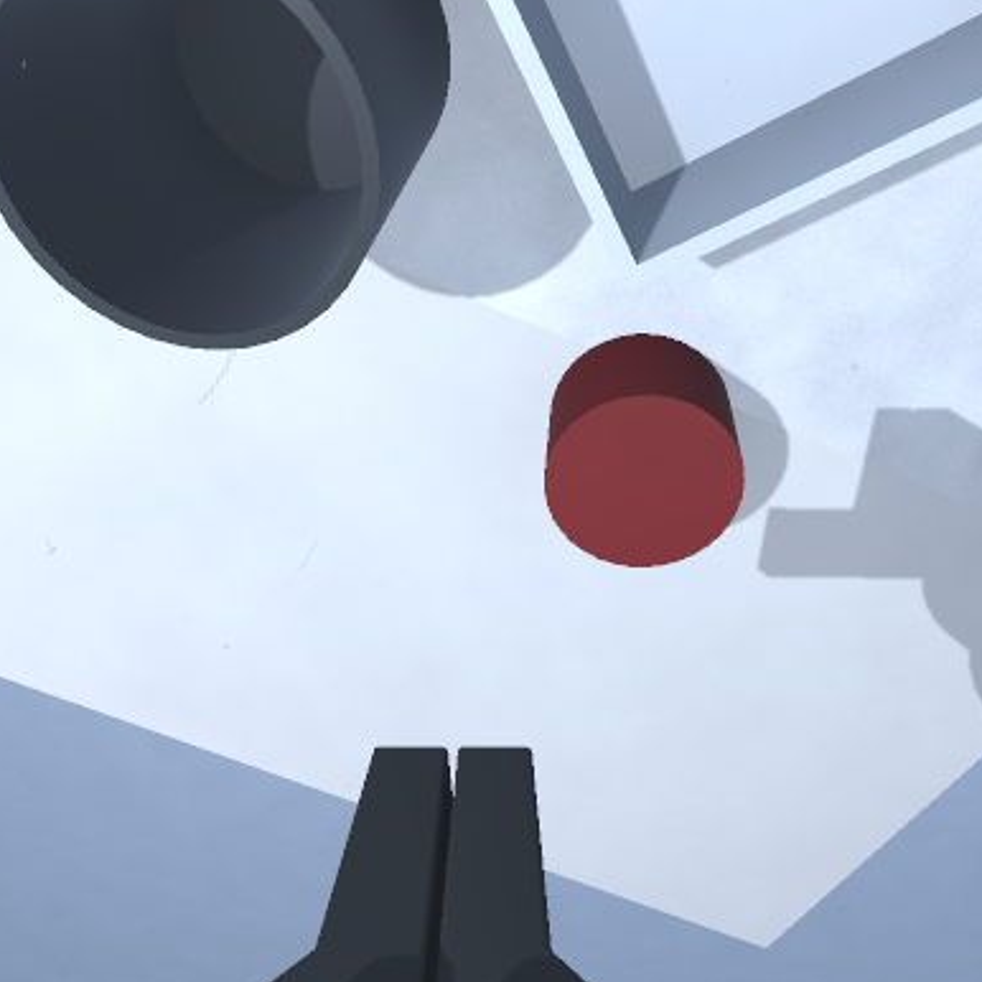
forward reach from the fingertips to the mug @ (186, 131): 0.188 m
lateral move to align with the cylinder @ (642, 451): Right 0.033 m
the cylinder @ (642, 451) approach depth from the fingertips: 0.158 m
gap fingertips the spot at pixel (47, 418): 0.262 m
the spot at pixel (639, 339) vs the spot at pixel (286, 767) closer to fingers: The spot at pixel (639, 339)
